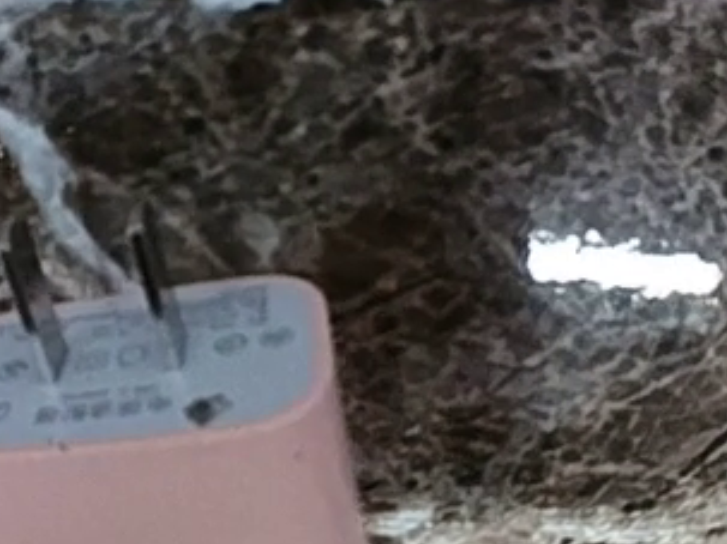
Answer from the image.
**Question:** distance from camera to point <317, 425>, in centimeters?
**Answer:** ~7.1 cm

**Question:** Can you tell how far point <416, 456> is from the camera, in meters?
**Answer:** ~0.106 m

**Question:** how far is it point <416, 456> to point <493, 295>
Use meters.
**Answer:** ~0.025 m

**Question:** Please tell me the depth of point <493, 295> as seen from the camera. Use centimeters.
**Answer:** ~9.5 cm

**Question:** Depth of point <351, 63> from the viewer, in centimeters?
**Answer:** ~8.0 cm

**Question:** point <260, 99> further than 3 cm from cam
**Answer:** yep

